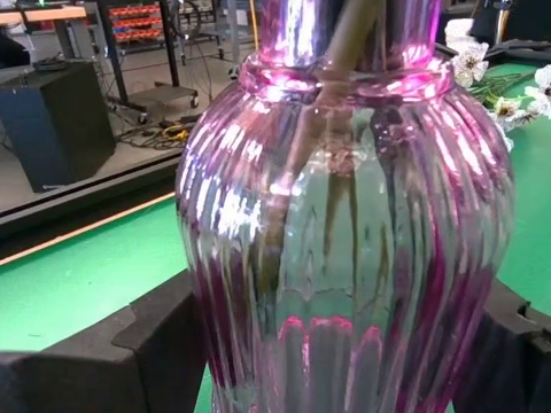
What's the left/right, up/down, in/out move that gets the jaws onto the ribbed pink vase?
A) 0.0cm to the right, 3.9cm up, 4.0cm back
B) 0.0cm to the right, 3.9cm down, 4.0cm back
A
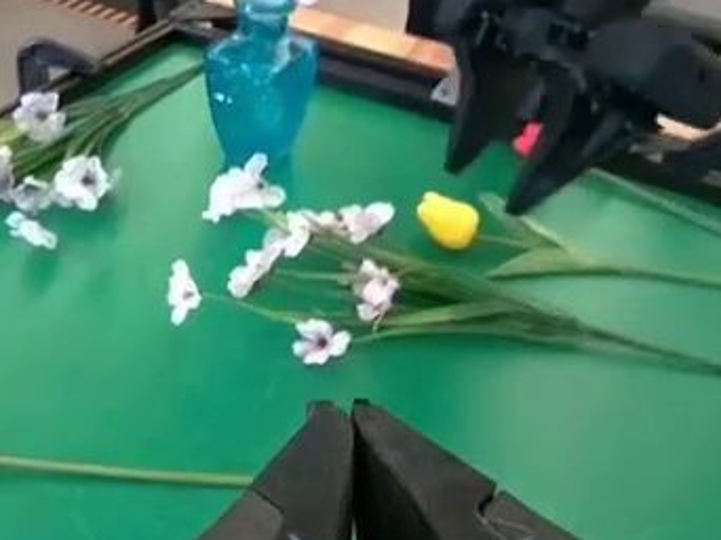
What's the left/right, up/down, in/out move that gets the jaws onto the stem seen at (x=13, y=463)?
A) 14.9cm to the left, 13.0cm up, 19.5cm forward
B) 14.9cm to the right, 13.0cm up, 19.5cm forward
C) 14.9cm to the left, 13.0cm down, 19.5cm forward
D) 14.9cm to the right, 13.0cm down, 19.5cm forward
C
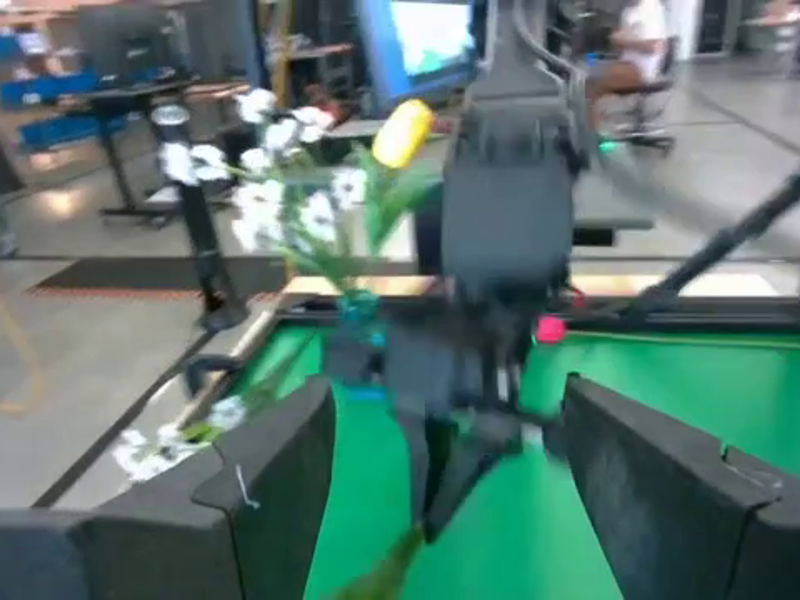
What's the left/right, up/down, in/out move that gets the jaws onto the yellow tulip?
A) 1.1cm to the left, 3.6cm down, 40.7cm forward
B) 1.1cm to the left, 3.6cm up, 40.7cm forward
B
